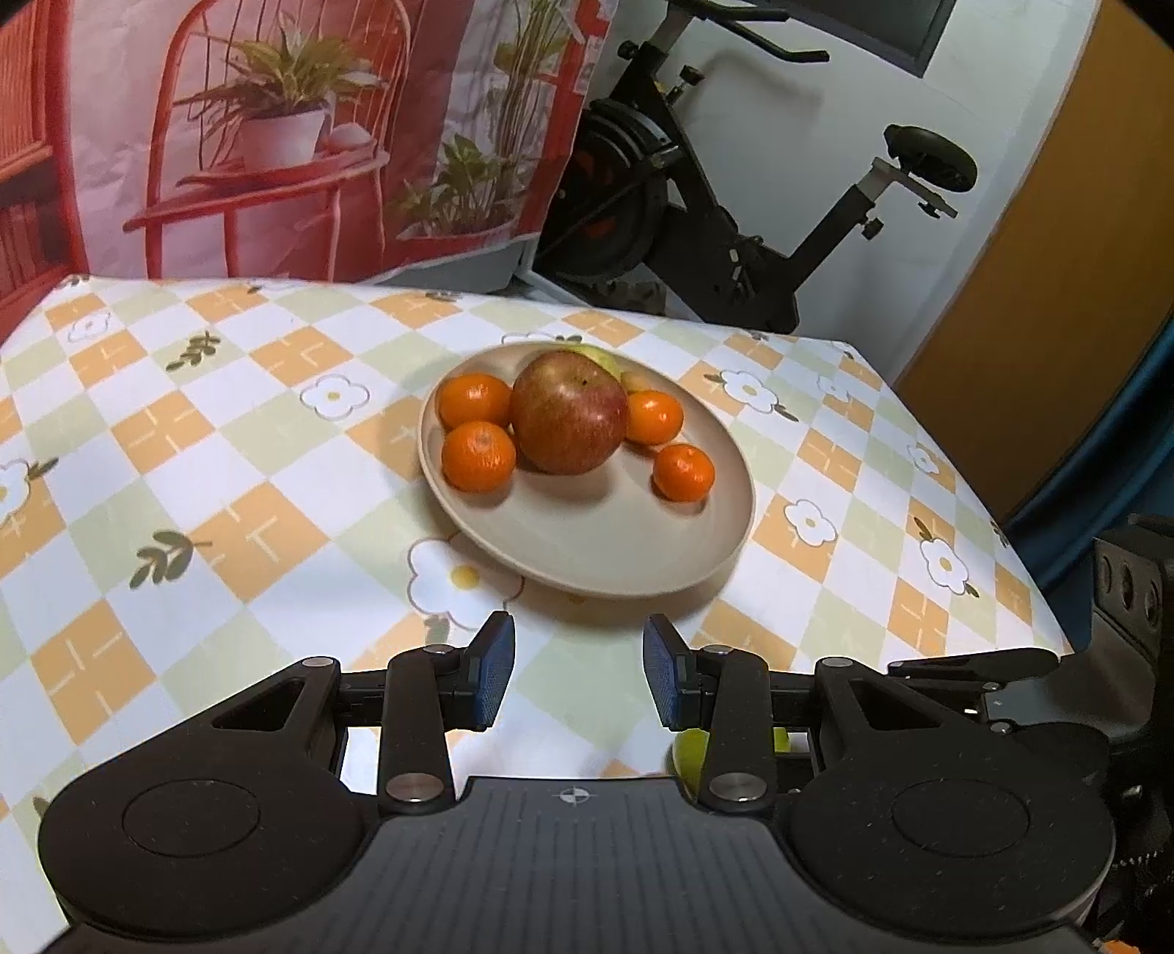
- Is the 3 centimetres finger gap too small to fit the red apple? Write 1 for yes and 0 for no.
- 1
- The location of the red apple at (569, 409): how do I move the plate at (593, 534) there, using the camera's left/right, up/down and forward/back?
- Left: 1.2 centimetres, up: 6.3 centimetres, back: 2.4 centimetres.
